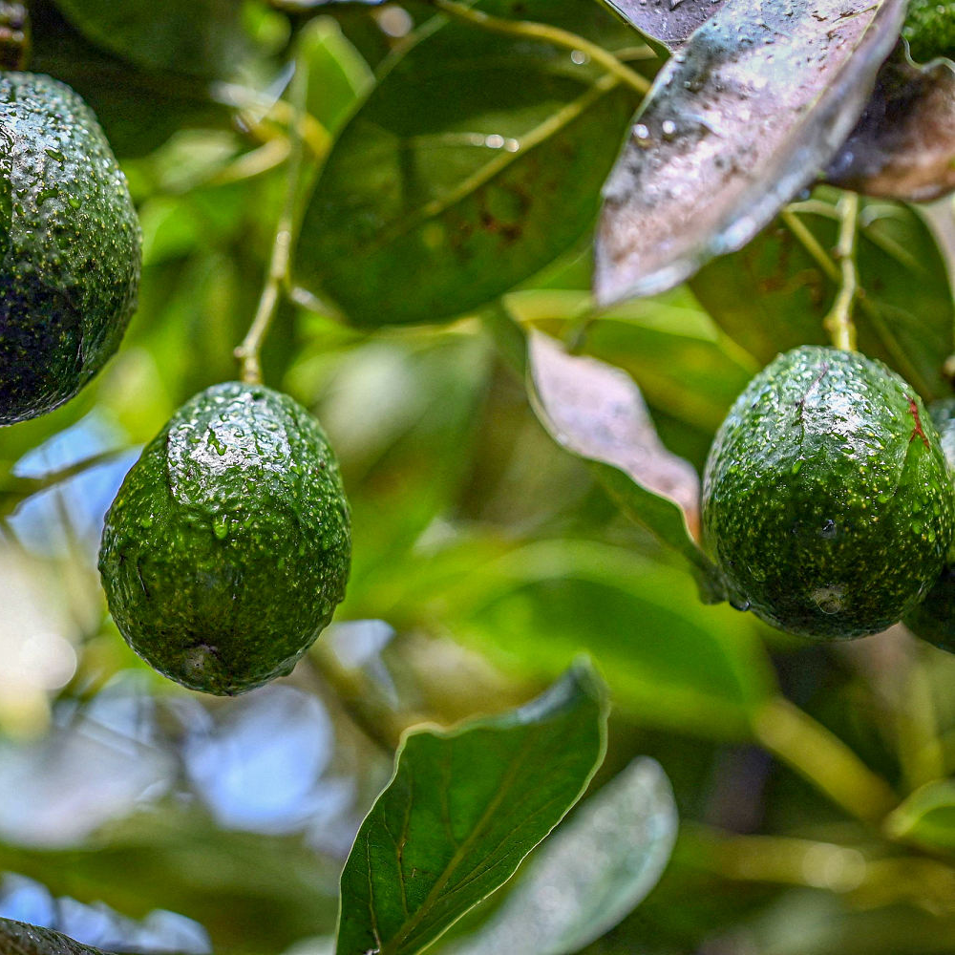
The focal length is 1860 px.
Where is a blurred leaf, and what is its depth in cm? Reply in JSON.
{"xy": [620, 446], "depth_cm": 56.5}
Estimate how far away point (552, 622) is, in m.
0.81
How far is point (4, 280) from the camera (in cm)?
46.9
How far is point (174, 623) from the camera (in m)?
0.48
